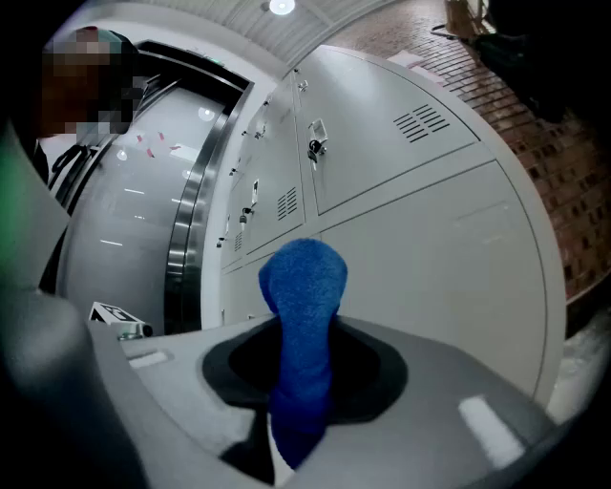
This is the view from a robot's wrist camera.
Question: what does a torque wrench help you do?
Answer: it lets you tighten a bolt or nut to a specific torque so it isn't too loose or too tight.

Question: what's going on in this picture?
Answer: a gripper with a fuzzy blue tip is in front of a bank of grey metal lockers with keys in their locks, with a person off to the left.

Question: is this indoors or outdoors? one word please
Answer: indoors

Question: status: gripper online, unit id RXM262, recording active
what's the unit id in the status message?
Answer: it's RXM262

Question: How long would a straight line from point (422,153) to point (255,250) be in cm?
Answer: 40.9 cm

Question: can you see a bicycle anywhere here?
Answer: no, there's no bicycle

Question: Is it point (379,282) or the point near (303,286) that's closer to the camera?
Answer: The point near (303,286)

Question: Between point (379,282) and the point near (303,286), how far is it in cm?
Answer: 11.3 cm

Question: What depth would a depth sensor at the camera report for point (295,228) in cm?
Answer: 28.2 cm

